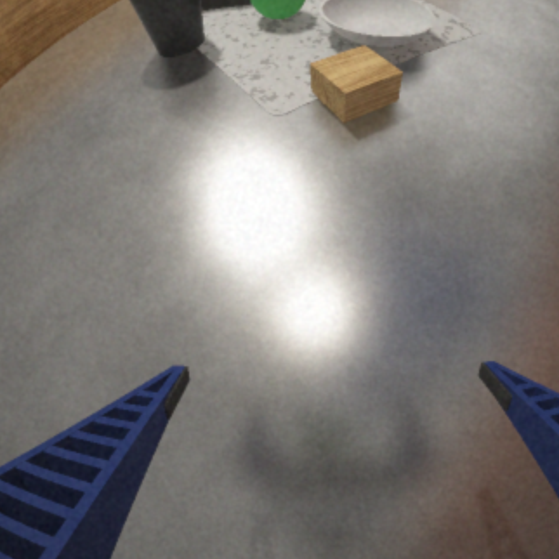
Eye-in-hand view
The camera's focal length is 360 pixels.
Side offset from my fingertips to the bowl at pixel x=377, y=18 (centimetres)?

right 6.3 centimetres

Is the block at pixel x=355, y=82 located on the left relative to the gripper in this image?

no

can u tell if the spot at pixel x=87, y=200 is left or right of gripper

left

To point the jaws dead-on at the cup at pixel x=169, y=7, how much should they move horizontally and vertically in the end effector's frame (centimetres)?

left 12.5 centimetres, then up 20.7 centimetres

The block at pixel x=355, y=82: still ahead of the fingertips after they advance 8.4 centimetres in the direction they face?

yes

